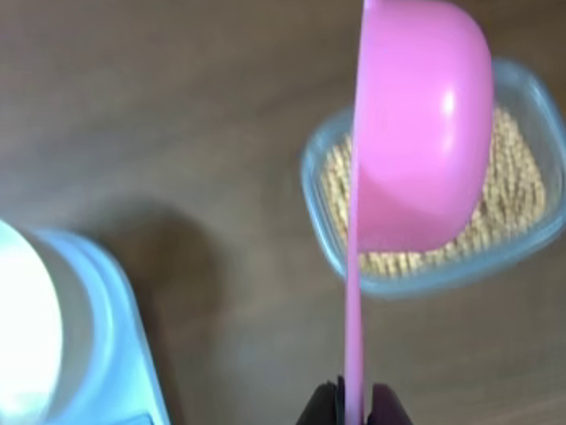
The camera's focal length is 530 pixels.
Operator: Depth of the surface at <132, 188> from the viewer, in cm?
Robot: 45
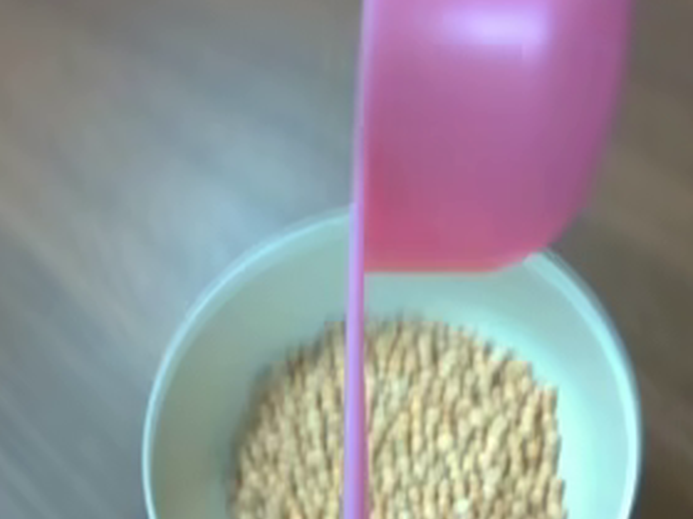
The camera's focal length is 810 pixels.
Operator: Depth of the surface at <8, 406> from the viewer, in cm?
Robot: 42
